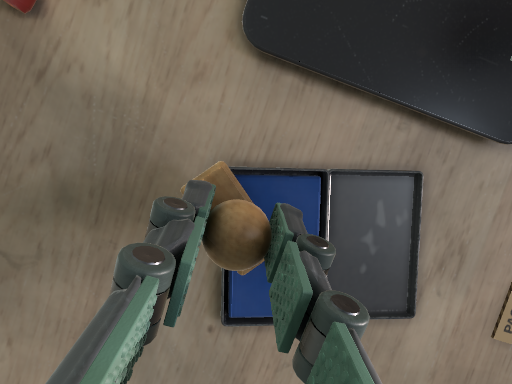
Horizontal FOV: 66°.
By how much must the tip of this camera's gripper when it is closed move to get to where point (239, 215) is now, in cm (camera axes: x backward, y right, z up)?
(0.4, 0.0, 0.9)

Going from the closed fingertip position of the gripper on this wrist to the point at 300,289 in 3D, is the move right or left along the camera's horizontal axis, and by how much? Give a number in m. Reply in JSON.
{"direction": "right", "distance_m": 0.021}

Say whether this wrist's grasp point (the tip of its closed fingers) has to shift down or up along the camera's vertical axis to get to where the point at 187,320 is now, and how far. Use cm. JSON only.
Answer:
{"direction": "down", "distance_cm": 7.4}

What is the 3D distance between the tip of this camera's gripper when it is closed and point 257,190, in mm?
101

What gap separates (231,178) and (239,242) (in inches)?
2.57

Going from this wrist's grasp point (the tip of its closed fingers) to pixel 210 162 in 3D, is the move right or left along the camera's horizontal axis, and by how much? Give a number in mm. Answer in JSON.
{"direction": "left", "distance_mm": 25}

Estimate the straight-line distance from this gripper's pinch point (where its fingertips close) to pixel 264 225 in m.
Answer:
0.012

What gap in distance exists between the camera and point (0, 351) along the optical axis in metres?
0.273

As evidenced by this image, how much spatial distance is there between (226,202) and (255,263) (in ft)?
0.097

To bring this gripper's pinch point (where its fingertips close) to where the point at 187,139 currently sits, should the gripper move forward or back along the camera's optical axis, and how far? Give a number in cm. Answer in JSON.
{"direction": "forward", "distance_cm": 10.4}

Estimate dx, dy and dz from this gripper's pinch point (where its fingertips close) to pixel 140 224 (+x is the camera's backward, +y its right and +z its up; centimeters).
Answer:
(-10.6, -7.3, -0.4)

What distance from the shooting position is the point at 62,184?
0.878 feet

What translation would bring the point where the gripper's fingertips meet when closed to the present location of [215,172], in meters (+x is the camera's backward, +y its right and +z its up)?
(-0.049, -0.015, 0.029)

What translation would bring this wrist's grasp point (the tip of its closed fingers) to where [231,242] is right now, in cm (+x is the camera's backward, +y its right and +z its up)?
(0.7, -0.3, -0.2)

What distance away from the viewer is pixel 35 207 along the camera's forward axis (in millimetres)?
267

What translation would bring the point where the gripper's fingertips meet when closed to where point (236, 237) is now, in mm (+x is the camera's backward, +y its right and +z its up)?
(7, -1, 0)

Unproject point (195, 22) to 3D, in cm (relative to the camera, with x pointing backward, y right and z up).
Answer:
(-26.8, -4.1, 11.5)

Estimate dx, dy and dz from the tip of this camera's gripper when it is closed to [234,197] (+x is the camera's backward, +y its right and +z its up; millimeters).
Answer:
(-51, -5, 15)

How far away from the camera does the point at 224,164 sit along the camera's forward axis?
21.9cm
